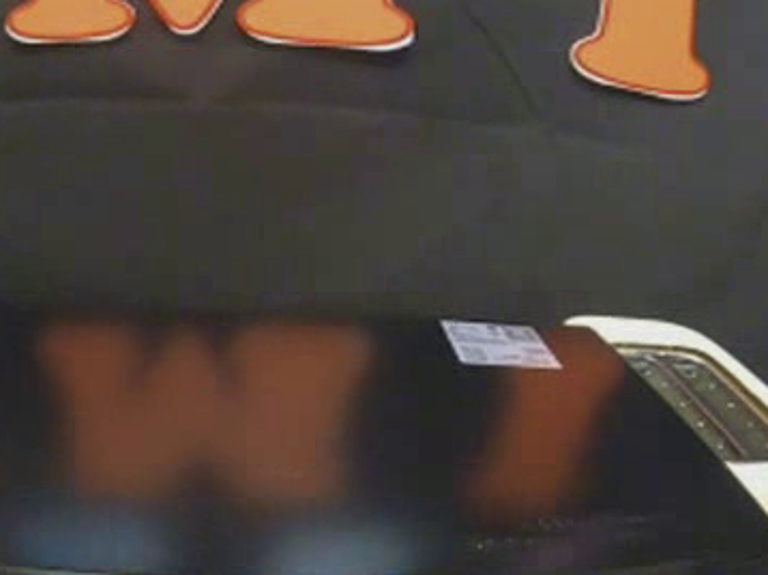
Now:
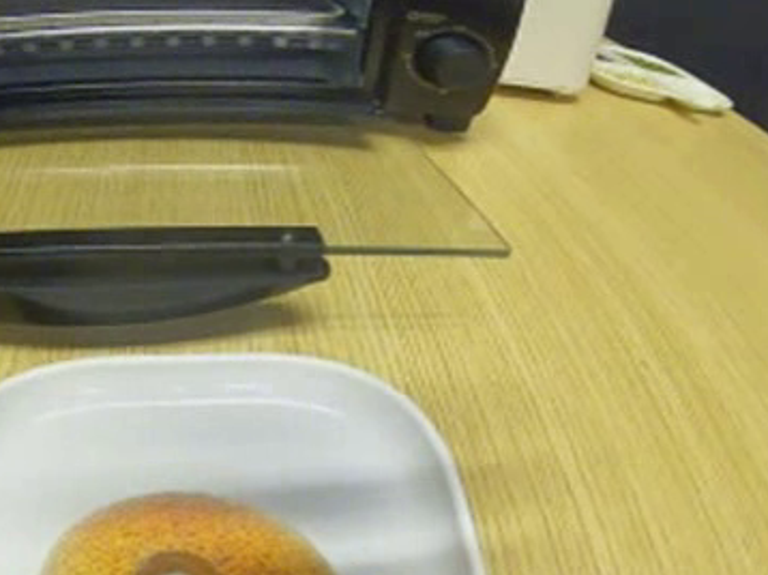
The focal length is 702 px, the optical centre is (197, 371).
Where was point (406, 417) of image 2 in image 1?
out of view
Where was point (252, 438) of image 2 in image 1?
out of view
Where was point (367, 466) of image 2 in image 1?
out of view
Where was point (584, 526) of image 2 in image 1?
out of view
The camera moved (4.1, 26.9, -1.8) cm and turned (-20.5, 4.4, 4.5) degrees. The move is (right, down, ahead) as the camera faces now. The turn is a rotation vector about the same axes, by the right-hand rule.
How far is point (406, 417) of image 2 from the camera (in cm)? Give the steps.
Match in image 1: out of view, so can't triangulate
Depth ≈ 19.3 cm
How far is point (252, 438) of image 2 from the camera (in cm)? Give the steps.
Match in image 1: out of view, so can't triangulate
Depth ≈ 19.7 cm
